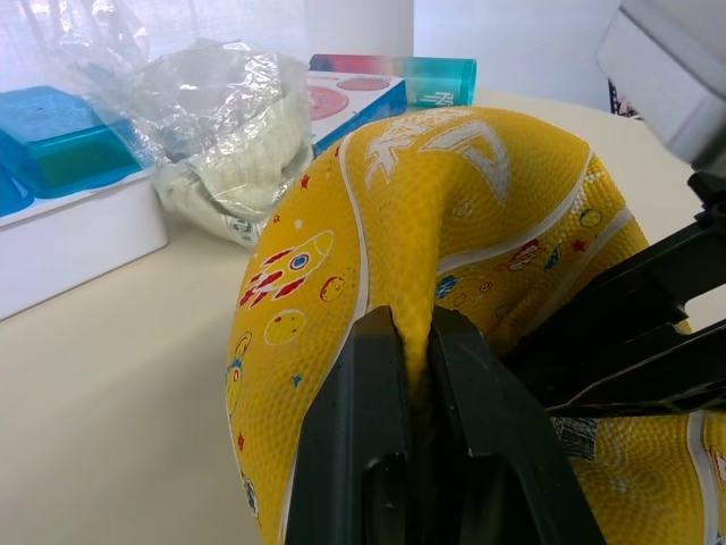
Distance (the point at [83, 388], the ball near [475, 194]) (inches) ... 9.2
depth at the ball near [475, 194] (inches) ... 4.3
the point at [83, 388] range from camera (inches) ... 9.3
lens-to-point at [121, 327] distance (inches) ... 10.8
depth of the point at [372, 281] (inches) ... 4.0
camera range to the point at [65, 185] (inches) ... 10.9
the point at [487, 366] camera depth (inches) ... 2.7
